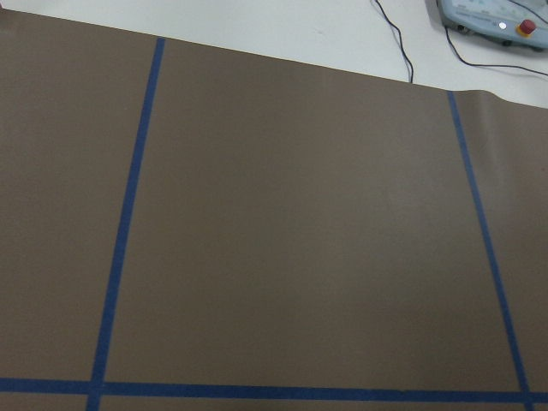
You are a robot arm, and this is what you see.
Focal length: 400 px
From this vantage point, how far off is pixel (182, 256)? The photo places pixel (182, 256) at a depth of 37.9 cm.
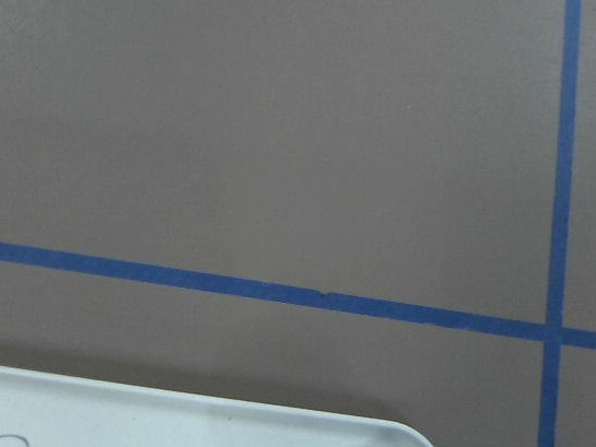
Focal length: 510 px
From this vantage point, how far off is pixel (33, 219)? The photo places pixel (33, 219) at a depth of 28.5 cm.
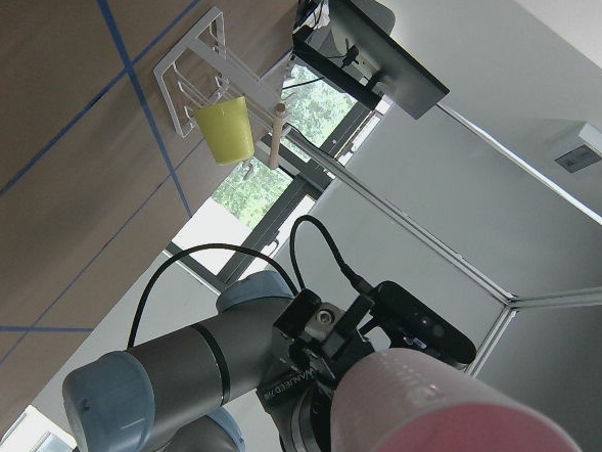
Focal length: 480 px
From this vantage point, how far off is pixel (551, 136)? The photo places pixel (551, 136) at a depth of 259.2 cm.
